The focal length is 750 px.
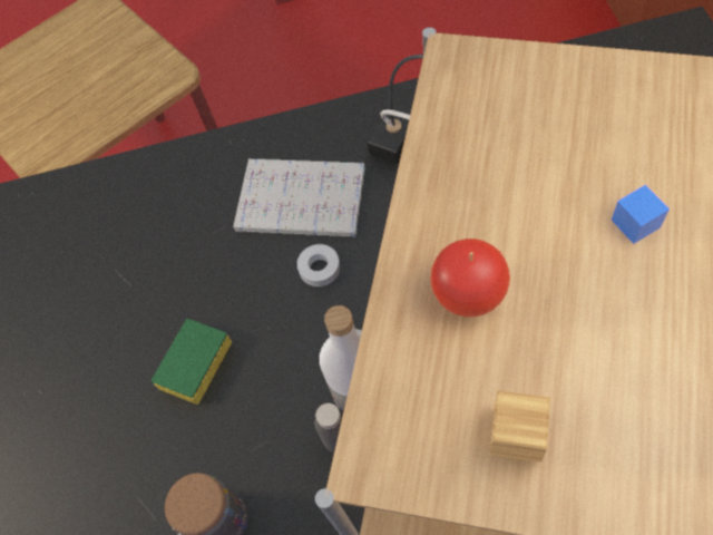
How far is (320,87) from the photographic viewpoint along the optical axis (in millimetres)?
2228

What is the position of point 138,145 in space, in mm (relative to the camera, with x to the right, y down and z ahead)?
(-625, -351, 2194)

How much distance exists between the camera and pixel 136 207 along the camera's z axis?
1.300m

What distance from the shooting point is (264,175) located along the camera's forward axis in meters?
1.288

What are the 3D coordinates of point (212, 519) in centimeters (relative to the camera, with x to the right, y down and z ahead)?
(-17.3, 30.4, 91.4)

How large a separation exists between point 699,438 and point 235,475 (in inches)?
26.80

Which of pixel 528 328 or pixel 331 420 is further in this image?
pixel 331 420

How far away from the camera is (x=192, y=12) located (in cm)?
243.6

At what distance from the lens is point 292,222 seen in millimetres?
1236

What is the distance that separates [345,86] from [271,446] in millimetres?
1394

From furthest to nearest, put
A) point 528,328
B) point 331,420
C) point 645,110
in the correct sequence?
1. point 331,420
2. point 645,110
3. point 528,328

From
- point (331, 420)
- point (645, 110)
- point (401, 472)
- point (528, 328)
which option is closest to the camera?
point (401, 472)

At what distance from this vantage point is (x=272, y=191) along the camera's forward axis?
1271 mm

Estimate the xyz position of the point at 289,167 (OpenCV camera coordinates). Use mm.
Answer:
(-115, -170, 1291)

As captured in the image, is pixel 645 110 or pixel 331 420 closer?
pixel 645 110

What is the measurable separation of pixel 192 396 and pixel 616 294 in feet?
2.207

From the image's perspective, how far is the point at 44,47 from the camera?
5.782 feet

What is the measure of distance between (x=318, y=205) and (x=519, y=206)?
61.7 centimetres

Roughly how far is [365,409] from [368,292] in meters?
0.584

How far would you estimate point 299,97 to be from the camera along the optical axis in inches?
87.33

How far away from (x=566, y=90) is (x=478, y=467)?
1.245ft

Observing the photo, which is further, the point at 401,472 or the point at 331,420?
the point at 331,420

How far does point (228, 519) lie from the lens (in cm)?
94.5
